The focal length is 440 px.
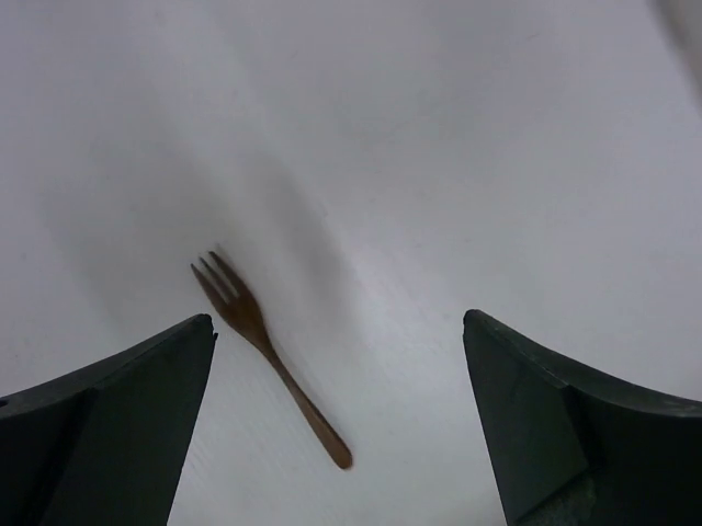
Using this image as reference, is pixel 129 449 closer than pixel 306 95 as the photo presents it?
Yes

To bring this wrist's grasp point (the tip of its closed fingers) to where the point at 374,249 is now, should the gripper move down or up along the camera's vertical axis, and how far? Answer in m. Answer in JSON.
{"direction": "up", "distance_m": 0.031}

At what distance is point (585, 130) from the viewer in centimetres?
31.1

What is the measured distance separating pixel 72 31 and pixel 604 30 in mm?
355

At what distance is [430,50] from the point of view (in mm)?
291

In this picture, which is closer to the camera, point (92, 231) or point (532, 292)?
point (92, 231)

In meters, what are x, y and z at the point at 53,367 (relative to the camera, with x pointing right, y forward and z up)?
(-0.184, 0.262, -0.062)

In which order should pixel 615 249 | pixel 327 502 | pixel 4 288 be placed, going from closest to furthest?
pixel 4 288 < pixel 327 502 < pixel 615 249

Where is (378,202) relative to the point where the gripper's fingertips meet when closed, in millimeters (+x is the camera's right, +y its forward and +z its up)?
(22, 141, 62)

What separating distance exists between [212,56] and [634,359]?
0.368m

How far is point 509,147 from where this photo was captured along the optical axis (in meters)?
0.303

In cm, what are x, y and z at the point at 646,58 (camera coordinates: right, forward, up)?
(21.7, 31.7, 15.4)

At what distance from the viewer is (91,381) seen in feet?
0.288

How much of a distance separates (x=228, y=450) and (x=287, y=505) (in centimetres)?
5.6

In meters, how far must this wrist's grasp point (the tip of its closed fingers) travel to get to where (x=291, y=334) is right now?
0.142

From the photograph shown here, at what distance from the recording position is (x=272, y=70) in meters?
0.275

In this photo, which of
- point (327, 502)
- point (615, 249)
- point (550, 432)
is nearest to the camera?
point (550, 432)

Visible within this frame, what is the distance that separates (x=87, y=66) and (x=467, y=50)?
0.243 meters

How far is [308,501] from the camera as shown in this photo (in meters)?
0.291

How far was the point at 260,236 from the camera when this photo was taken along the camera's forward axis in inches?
10.98

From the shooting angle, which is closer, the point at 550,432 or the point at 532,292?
the point at 550,432

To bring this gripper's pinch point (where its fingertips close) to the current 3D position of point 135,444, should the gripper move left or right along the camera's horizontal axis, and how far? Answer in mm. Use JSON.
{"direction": "left", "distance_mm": 43}

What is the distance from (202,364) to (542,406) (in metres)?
0.100

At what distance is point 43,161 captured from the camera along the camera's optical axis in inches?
10.11

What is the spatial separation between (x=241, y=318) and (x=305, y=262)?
54mm

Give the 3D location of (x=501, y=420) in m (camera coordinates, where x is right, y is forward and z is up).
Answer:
(0.038, 0.111, -0.040)

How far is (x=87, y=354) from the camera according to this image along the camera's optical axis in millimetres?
265
